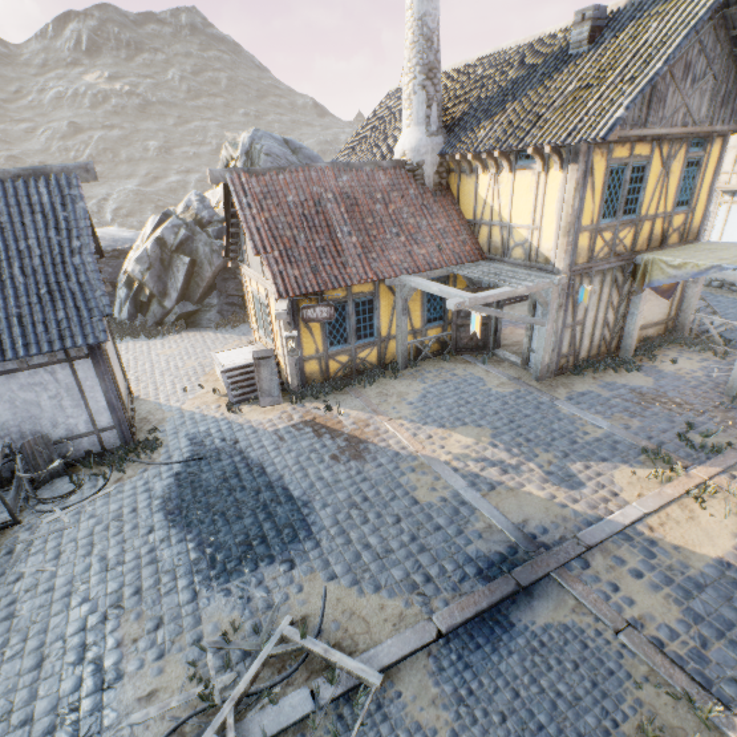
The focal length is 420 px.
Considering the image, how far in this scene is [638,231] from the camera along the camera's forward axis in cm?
1167

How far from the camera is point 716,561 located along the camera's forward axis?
6592 millimetres

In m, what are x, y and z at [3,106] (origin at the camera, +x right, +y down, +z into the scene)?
(-57.04, -40.77, 64.25)

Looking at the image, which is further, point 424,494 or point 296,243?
point 296,243

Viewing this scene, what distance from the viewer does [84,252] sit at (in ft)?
27.5

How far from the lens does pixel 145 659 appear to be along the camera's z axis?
545 cm

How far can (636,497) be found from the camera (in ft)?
25.8

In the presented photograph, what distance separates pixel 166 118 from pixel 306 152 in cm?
6978

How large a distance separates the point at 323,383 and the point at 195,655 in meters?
7.61

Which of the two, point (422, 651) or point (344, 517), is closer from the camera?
point (422, 651)

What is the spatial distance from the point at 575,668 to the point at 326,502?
14.6ft

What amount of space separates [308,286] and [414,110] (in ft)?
21.5

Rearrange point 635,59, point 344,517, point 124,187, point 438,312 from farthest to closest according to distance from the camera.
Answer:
point 124,187 → point 438,312 → point 635,59 → point 344,517

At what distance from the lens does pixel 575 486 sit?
321 inches

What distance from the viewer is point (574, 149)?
32.2 feet

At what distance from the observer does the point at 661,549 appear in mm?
6815

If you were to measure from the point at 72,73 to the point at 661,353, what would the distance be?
10686 cm

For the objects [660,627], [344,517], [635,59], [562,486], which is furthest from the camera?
[635,59]

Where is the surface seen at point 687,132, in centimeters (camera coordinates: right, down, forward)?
(769, -572, 1071)

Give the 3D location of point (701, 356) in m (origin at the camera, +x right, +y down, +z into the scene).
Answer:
(9.81, -0.35, 13.01)

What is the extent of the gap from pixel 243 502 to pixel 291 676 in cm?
343

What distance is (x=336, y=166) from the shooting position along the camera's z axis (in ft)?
40.1

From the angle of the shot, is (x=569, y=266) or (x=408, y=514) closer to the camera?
(x=408, y=514)
